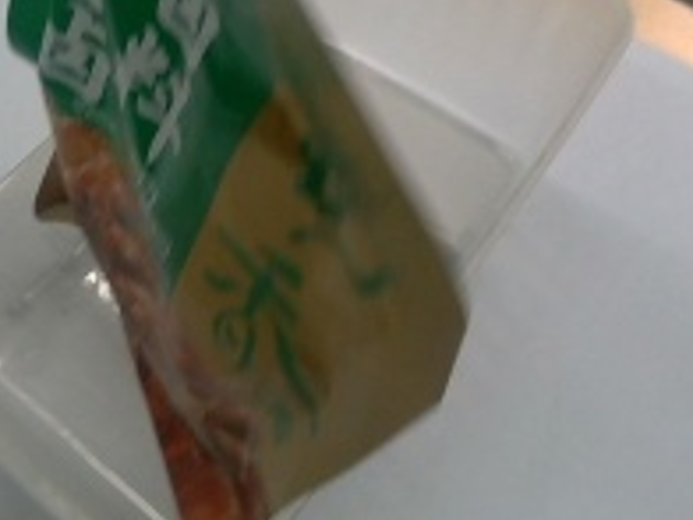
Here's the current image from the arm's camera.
Prompt: What is the distance between the camera and the container @ (x=507, y=19) (mm)? Tell me briefly.
Response: 304 millimetres.

Prompt: The container @ (x=507, y=19) to the packet @ (x=224, y=139), how far (mm)? Tell me briefly.
Response: About 195 millimetres, straight-line.

Prompt: Does the packet @ (x=224, y=139) lie farther from the camera than pixel (x=22, y=76)?
Response: No.

Prompt: Find the difference in distance from the camera, pixel (x=482, y=320) versus pixel (x=327, y=231). [mm] Tell me briefly.
Response: Just about 172 millimetres.

